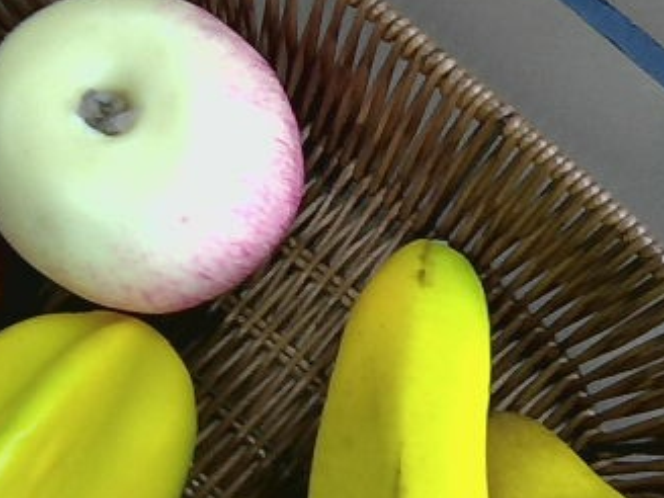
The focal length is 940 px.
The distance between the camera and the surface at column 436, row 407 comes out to 20.9 cm.
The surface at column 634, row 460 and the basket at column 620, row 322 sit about 4.2 cm from each other.
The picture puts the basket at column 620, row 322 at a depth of 25.4 cm.
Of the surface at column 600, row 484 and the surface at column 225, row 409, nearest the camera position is the surface at column 600, row 484.
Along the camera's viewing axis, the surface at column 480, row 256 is 27.3 cm out.
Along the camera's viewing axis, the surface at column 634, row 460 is 26.1 cm out.
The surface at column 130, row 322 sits 24.9 cm from the camera.
